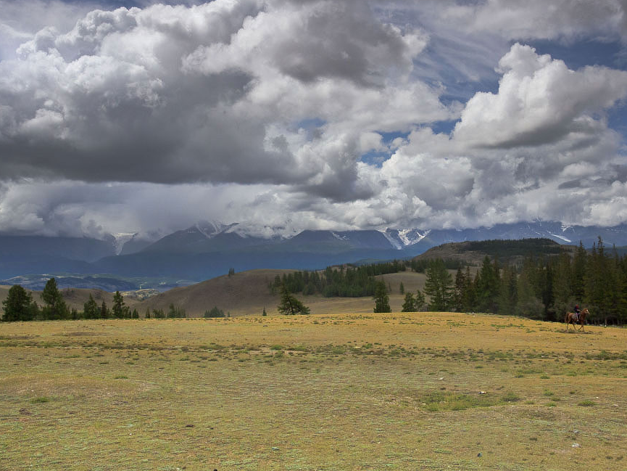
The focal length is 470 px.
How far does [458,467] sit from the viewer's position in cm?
1131

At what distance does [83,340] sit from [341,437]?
3414 cm

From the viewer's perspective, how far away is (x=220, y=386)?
2216 cm

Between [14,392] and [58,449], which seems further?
[14,392]

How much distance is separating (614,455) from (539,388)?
930 centimetres

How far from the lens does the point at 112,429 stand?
14926 millimetres

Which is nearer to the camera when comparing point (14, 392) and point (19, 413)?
point (19, 413)

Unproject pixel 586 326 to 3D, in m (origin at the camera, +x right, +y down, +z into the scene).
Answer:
(36.18, 12.09, 60.12)

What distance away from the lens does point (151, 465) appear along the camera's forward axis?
460 inches

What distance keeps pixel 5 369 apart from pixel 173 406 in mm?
13978

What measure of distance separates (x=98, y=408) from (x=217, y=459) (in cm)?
750

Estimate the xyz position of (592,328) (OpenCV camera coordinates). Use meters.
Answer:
(35.86, 11.99, 58.14)

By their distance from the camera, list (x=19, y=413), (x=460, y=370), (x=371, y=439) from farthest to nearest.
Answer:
(x=460, y=370) → (x=19, y=413) → (x=371, y=439)

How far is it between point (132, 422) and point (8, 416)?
416 cm

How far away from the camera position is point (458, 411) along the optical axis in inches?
672

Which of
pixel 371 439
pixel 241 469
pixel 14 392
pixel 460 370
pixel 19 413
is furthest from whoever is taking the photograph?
pixel 460 370

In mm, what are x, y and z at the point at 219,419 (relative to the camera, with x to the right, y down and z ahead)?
(-3103, 6211, 16211)

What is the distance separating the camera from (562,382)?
72.8 ft

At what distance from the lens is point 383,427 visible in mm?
15140

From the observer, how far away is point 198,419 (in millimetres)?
16141

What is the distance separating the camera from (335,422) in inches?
624

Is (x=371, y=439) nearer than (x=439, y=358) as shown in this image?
Yes

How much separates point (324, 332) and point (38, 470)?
131 ft
